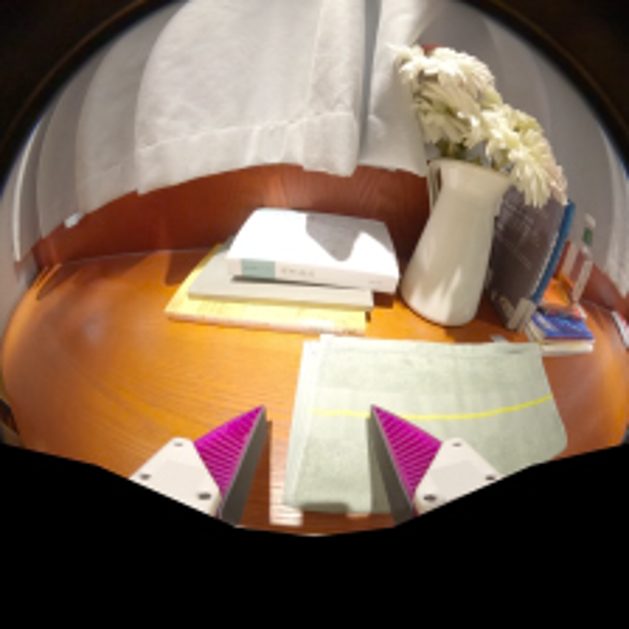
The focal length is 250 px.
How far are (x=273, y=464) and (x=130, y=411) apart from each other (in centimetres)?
17.7

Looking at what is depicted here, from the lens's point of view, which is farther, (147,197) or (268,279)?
(147,197)

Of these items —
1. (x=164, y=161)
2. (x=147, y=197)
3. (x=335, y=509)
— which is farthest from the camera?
(x=147, y=197)

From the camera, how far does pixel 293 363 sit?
0.871 ft

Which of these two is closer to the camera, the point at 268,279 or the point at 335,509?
the point at 335,509

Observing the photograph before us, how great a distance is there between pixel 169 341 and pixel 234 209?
26.6 cm

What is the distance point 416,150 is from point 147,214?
53.7 centimetres

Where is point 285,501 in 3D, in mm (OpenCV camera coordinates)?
(-24, 151, 153)

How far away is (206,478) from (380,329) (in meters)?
0.270

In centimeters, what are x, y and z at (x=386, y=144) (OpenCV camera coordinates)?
(8.0, -18.9, 21.8)

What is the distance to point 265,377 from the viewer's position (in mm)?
251

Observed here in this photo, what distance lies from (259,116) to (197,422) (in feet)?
1.348

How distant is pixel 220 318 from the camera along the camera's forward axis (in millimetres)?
301

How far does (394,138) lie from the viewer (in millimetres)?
204

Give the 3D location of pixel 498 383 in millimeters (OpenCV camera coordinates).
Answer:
(224, 85, 227)

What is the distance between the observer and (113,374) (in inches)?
9.21

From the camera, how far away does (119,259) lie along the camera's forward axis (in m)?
0.472

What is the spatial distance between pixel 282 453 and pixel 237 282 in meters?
0.229

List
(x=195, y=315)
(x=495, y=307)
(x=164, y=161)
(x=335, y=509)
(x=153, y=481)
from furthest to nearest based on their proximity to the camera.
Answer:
(x=495, y=307) → (x=195, y=315) → (x=164, y=161) → (x=335, y=509) → (x=153, y=481)

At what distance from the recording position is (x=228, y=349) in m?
0.278

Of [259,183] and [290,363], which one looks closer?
[290,363]

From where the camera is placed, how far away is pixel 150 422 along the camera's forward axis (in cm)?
19.7

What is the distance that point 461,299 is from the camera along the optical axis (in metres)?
0.280
